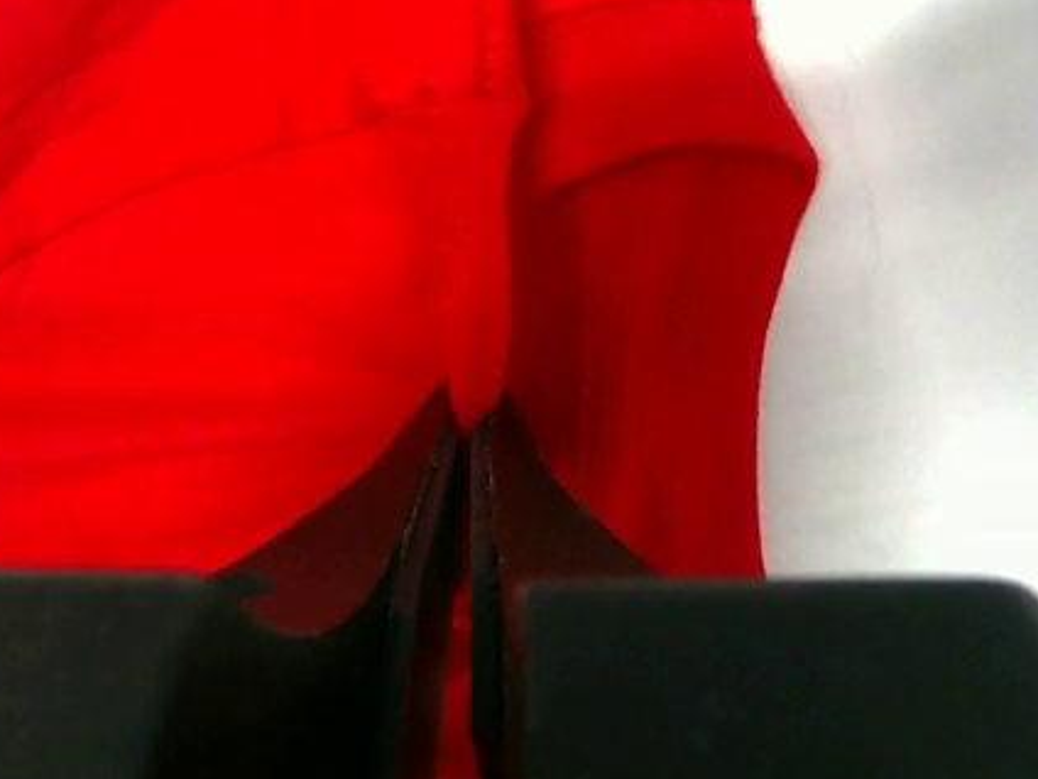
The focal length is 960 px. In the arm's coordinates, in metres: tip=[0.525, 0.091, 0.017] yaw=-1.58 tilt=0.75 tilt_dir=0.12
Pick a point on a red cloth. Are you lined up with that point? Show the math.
Red cloth: pixel (334, 86)
Where the gripper would land if it went straight down: (471, 415)
Error right in the image ≈ -0.018 m
Error up in the image ≈ 0.050 m
Image right, in the arm's axes = (cos(yaw), sin(yaw)) = (cos(-1.58), sin(-1.58)) = (-0.009, -1.000)
Image up, in the arm's axes = (-sin(yaw), cos(yaw)) = (1.000, -0.009)
Move = error right × image right + error up × image up = -0.018 × (-0.009, -1.000) + 0.050 × (1.000, -0.009) = (0.050, 0.018) m
Goal = tip + move = (0.525, 0.091) + (0.050, 0.018) = (0.575, 0.109) m
Length of the move = √(0.050² + 0.018²) = 0.053 m
Lined up (within 0.02 m)? 0.053 ≥ 0.02, so no
